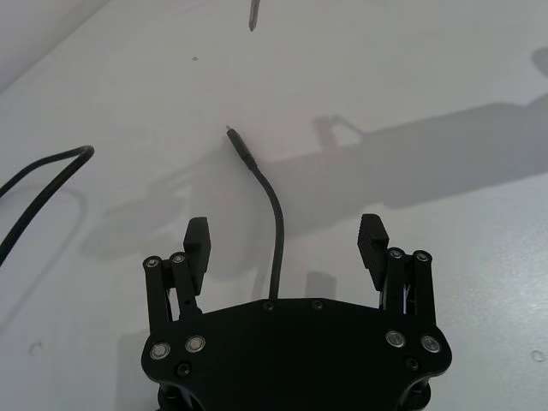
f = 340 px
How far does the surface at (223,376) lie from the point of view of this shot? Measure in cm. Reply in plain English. In this image, the depth of the surface at (223,376) is roughly 9.6cm.
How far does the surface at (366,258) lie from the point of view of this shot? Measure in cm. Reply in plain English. In this image, the depth of the surface at (366,258) is roughly 16.5cm.
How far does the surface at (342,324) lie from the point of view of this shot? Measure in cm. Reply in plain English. In this image, the depth of the surface at (342,324) is roughly 11.0cm.
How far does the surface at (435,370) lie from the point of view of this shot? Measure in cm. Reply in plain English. In this image, the depth of the surface at (435,370) is roughly 9.6cm.
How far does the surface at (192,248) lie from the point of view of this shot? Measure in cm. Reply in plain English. In this image, the depth of the surface at (192,248) is roughly 16.0cm.
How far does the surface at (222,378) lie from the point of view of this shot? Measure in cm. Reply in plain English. In this image, the depth of the surface at (222,378) is roughly 9.6cm.
